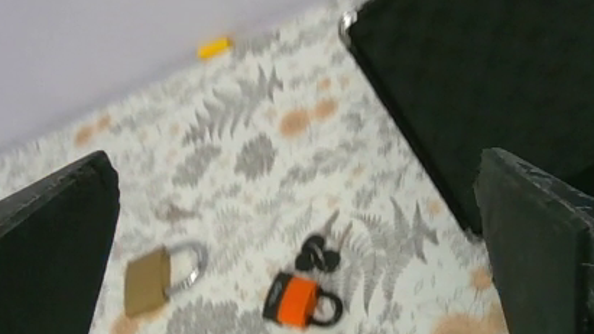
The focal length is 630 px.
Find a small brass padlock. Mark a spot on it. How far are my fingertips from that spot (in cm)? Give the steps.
Where the fingertips would meet: pixel (295, 165), depth ≈ 14.9 cm
Small brass padlock: pixel (151, 289), depth ≈ 66.3 cm
Forward = object depth - fingertip depth = 66.3 - 14.9 = 51.4 cm
Right of the fingertips ≈ -15.7 cm
Down from the fingertips ≈ 19.6 cm
Distance = sqrt(forward^2 + right^2 + down^2) = sqrt(51.4^2 + (-15.7)^2 + 19.6^2) = 57.2 cm
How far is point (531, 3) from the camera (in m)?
0.44
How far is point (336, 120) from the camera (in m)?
0.69
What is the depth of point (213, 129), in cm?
79.3
